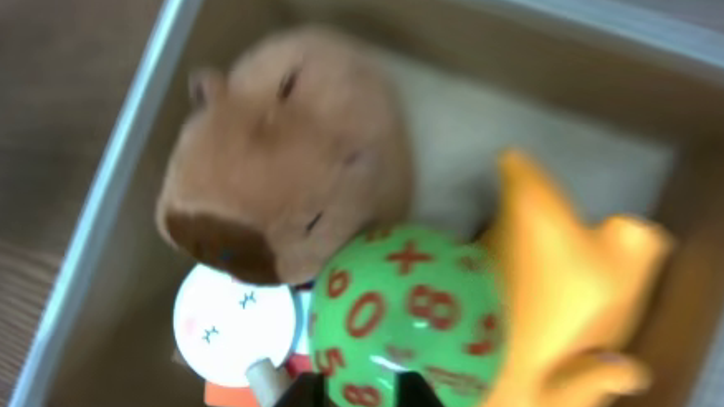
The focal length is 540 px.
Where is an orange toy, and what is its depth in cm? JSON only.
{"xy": [577, 270], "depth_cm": 18.2}
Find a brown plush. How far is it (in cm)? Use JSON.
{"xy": [291, 169], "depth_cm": 15.7}
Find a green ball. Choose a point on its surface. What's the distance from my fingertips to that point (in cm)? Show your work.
Where the fingertips would meet: pixel (349, 404), depth ~ 9.5 cm
Green ball: pixel (409, 316), depth ~ 14.5 cm
Forward = object depth - fingertip depth = 14.5 - 9.5 = 5.0 cm
Right of the fingertips ~ 1.6 cm
Down from the fingertips ~ -0.5 cm
Distance = sqrt(forward**2 + right**2 + down**2) = sqrt(5.0**2 + 1.6**2 + (-0.5)**2) = 5.3 cm
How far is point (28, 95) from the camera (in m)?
0.299
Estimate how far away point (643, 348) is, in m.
0.182
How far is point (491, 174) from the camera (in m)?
0.247
